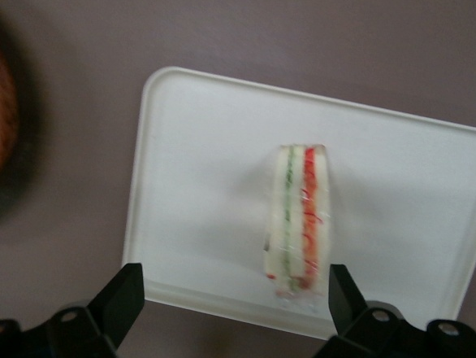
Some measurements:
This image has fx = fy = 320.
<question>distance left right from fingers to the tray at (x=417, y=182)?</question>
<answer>Right: 17.7 cm.</answer>
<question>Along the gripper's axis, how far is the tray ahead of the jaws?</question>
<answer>17.0 cm.</answer>
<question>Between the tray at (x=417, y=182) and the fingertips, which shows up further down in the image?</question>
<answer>The fingertips.</answer>
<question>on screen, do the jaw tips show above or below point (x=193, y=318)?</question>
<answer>Above.</answer>
